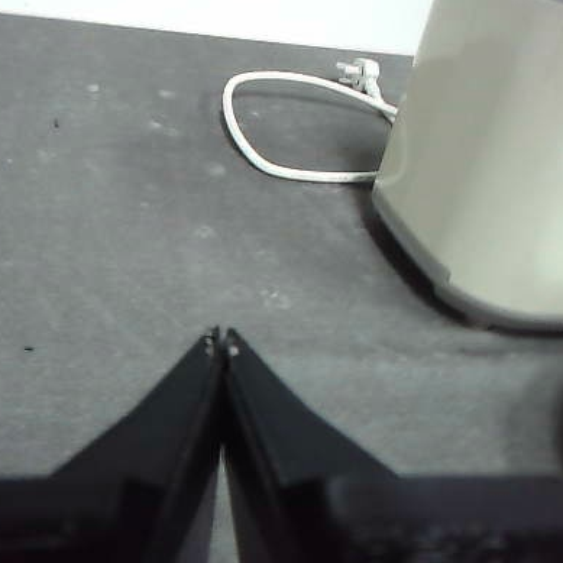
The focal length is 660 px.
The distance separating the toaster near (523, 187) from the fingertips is 0.237 m.
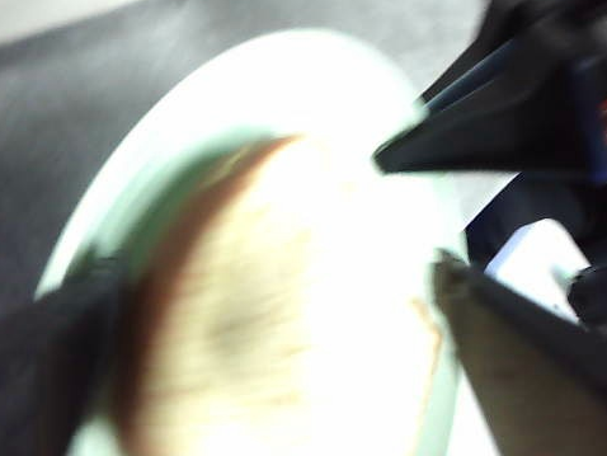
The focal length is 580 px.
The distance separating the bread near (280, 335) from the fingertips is 0.015 m.
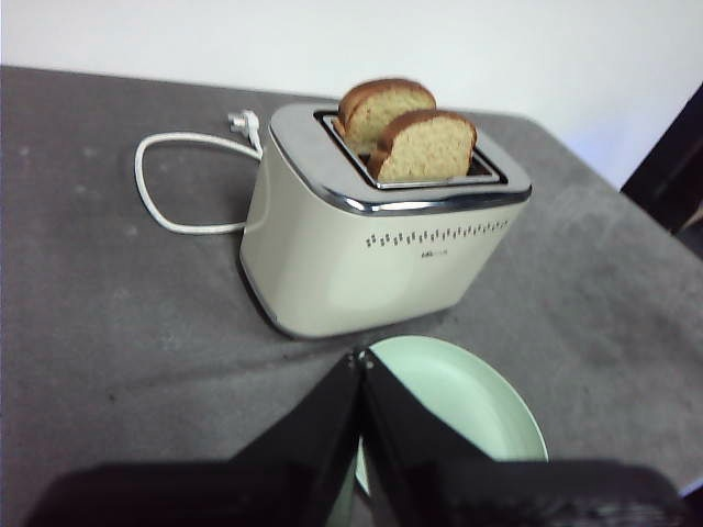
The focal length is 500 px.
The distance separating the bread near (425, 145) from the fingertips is 0.325 m.
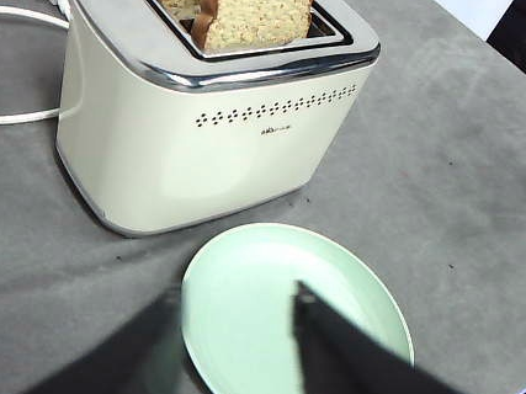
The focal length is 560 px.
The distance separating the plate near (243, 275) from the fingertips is 0.363 m.
